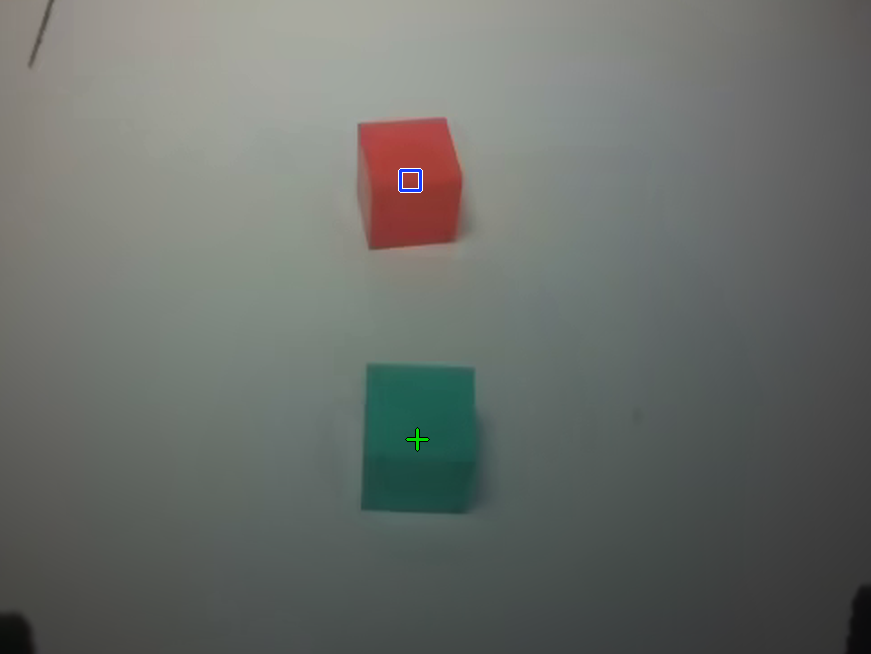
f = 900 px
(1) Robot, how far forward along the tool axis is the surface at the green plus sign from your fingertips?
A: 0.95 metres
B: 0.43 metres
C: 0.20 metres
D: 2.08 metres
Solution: C: 0.20 metres
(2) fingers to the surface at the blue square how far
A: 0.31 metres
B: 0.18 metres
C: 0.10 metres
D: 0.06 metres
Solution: A: 0.31 metres
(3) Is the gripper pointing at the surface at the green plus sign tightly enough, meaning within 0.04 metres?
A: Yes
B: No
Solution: B: No
